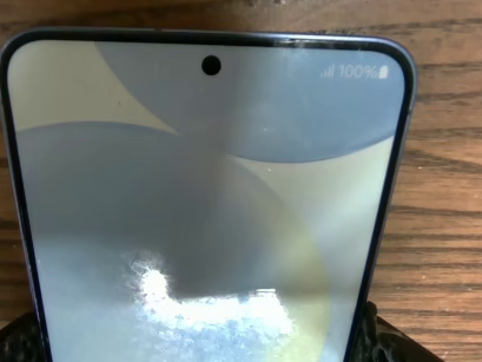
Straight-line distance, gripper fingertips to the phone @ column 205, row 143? The fingertips are 49mm from the phone @ column 205, row 143.
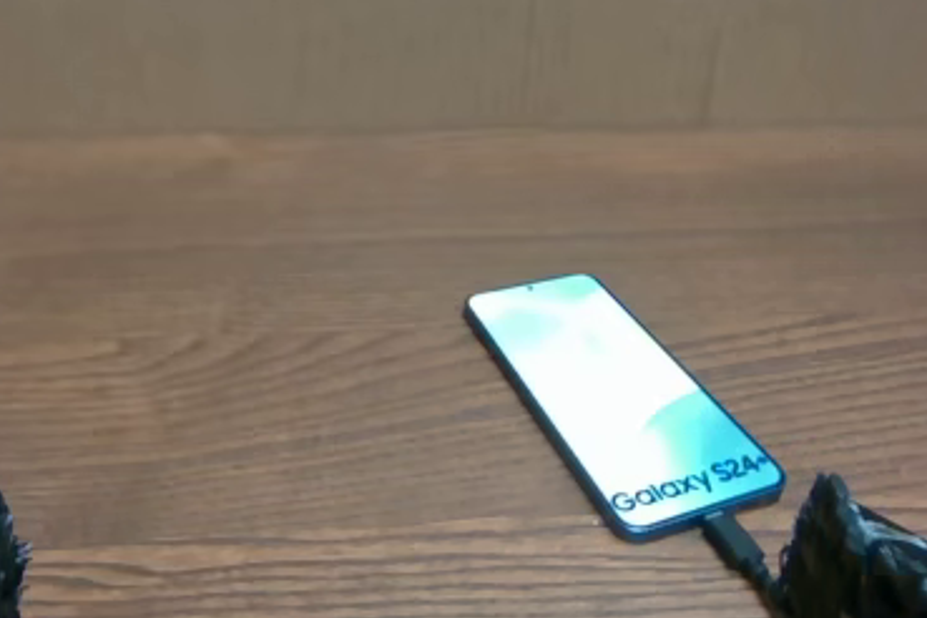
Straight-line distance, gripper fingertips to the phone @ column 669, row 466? The fingertips are 249mm from the phone @ column 669, row 466.
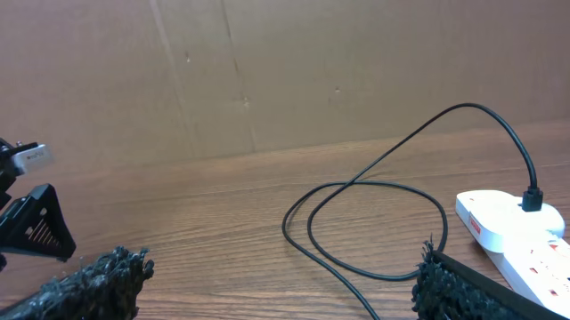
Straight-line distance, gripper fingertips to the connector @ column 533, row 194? The fingertips are 286mm from the connector @ column 533, row 194.
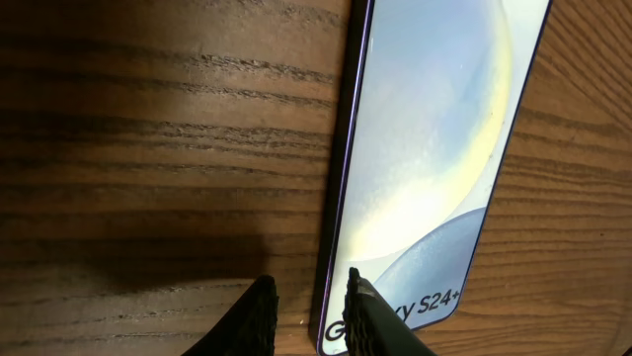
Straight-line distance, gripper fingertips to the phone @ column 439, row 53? The fingertips are 81mm from the phone @ column 439, row 53.
